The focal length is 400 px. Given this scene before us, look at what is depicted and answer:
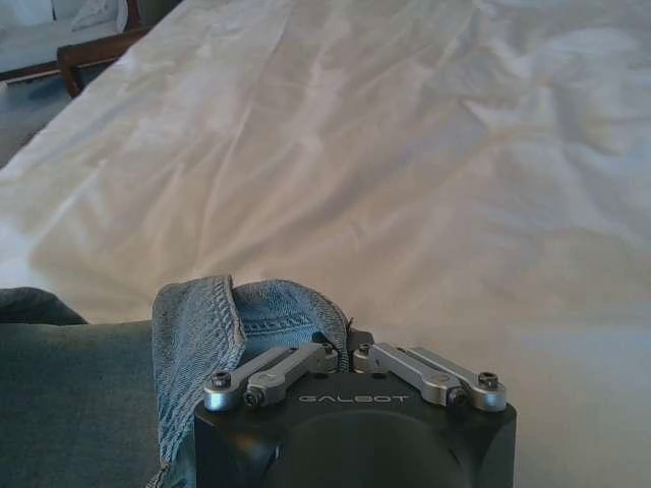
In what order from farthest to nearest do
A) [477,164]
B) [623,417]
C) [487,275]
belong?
1. [477,164]
2. [487,275]
3. [623,417]

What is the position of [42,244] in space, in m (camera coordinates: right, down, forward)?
(-0.318, -0.002, 0.451)

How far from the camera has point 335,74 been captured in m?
0.61

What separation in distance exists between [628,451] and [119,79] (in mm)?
974

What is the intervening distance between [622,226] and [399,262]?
0.18 m

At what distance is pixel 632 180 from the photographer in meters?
0.34

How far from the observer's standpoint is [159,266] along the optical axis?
415 mm

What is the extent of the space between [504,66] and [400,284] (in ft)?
1.25

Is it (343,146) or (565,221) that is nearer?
(565,221)

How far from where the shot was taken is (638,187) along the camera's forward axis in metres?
0.34

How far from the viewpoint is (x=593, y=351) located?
251 mm

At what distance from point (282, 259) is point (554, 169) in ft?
0.89

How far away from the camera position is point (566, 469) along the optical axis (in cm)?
21.2

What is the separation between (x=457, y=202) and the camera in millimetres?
371

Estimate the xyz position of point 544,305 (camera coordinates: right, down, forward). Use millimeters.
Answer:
(161, 42, 284)

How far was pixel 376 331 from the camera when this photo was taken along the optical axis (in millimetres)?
300

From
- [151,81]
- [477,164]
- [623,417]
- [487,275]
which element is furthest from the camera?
[151,81]

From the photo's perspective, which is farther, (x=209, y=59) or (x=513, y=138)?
(x=209, y=59)

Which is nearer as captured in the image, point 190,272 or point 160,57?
point 190,272

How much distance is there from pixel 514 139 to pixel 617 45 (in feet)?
0.64

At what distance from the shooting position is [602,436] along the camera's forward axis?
21.8cm

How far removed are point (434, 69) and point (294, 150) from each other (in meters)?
0.24

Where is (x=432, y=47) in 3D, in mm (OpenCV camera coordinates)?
(177, -315, 623)
